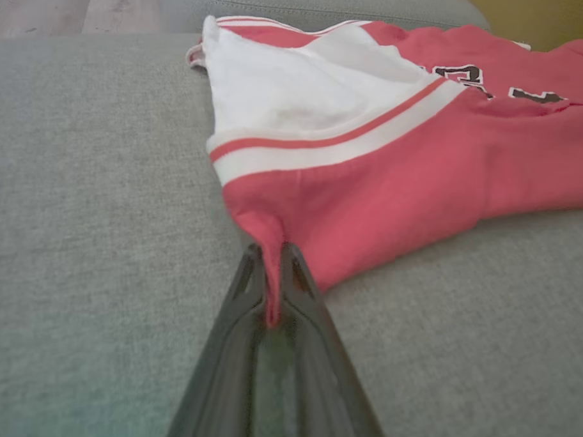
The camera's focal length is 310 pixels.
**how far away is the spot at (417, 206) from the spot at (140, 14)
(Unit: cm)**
132.2 centimeters

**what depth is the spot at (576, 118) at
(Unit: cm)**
18.5 centimeters

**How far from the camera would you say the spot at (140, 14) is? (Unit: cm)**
106.9 centimeters

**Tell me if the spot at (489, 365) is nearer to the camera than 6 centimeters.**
no

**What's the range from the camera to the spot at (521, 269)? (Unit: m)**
0.126 meters

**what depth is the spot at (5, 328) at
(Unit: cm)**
7.5 centimeters

